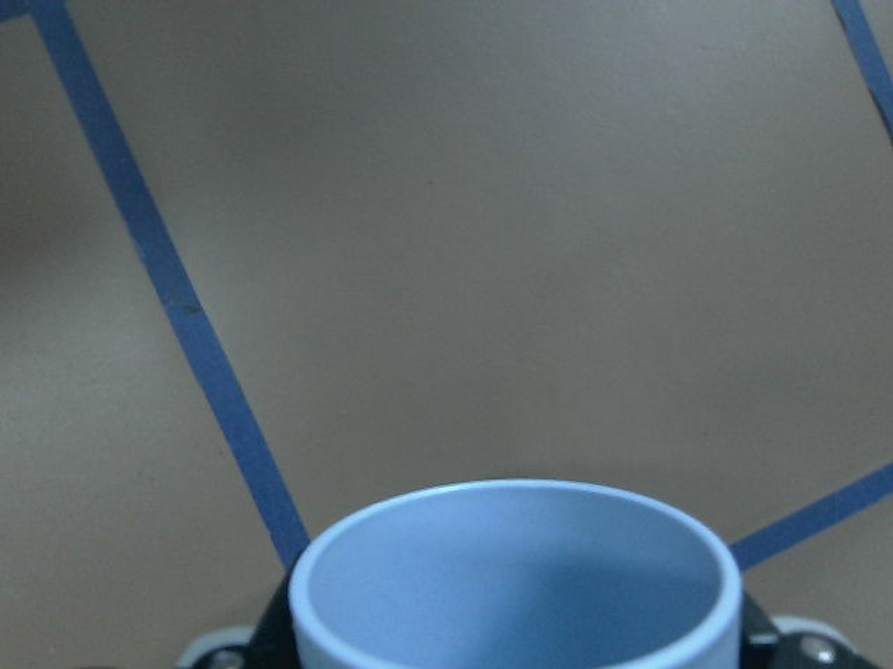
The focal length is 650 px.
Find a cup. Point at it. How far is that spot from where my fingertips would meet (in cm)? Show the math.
Where the fingertips would meet: at (497, 569), depth ~ 16.0 cm
Cup: at (482, 574), depth ~ 14.5 cm
Ahead = object depth - fingertip depth = 14.5 - 16.0 = -1.5 cm
Right of the fingertips ~ -0.5 cm
Down from the fingertips ~ -0.4 cm
Total distance = sqrt(ahead**2 + right**2 + down**2) = sqrt((-1.5)**2 + (-0.5)**2 + (-0.4)**2) = 1.6 cm
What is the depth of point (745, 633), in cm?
10.7
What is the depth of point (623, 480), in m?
0.20
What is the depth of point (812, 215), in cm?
21.2
